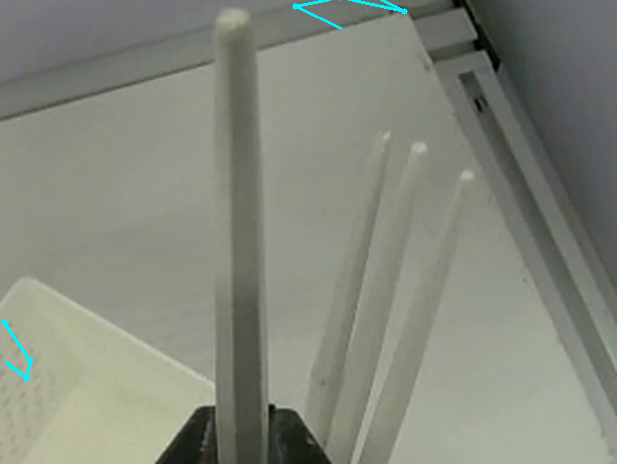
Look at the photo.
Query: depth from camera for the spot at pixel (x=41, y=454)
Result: Looking through the camera, the spot at pixel (x=41, y=454) is about 35.2 centimetres away.
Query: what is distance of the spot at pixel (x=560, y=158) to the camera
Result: The distance from the camera to the spot at pixel (x=560, y=158) comes out to 46.0 centimetres.
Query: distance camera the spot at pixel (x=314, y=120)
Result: Judging by eye, the spot at pixel (x=314, y=120) is 43.5 centimetres from the camera.
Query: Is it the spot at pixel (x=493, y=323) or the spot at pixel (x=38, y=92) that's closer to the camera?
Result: Between the spot at pixel (x=493, y=323) and the spot at pixel (x=38, y=92), the one closer to the camera is the spot at pixel (x=493, y=323).
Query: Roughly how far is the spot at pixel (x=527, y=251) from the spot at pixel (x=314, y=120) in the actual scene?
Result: The distance separating the spot at pixel (x=527, y=251) and the spot at pixel (x=314, y=120) is roughly 11.9 centimetres.
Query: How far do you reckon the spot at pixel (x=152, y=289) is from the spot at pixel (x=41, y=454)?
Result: The spot at pixel (x=41, y=454) lies at a distance from the spot at pixel (x=152, y=289) of about 8.8 centimetres.
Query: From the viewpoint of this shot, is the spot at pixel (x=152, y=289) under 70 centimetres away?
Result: yes
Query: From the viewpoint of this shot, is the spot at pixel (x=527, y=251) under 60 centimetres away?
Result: yes
